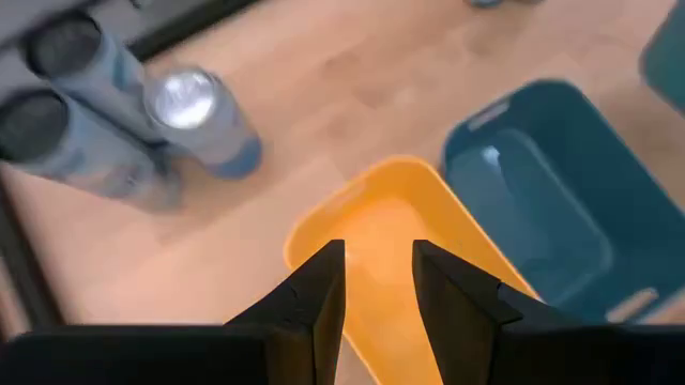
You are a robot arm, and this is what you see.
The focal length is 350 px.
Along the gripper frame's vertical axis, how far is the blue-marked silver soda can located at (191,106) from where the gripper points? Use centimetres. up by 3.0 centimetres
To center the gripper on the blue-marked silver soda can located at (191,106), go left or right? left
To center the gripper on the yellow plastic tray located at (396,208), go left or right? right
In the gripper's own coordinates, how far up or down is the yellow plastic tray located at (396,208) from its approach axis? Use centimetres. down by 7.9 centimetres
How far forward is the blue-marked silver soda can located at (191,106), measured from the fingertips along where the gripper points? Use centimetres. 16.7 centimetres
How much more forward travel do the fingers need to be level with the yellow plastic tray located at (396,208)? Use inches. 9.4 inches
